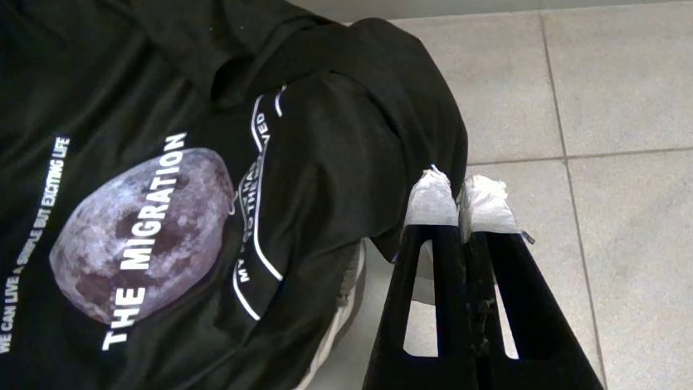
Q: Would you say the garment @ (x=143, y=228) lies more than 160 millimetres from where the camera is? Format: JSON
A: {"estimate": true}
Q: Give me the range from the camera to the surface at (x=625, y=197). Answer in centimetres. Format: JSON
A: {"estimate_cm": 63.6}
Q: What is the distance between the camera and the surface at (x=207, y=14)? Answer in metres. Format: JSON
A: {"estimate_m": 0.372}
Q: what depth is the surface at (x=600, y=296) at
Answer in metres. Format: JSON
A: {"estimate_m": 0.602}
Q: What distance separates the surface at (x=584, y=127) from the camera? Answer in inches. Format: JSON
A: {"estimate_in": 26.6}
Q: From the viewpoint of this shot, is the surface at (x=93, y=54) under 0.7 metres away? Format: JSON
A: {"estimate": true}
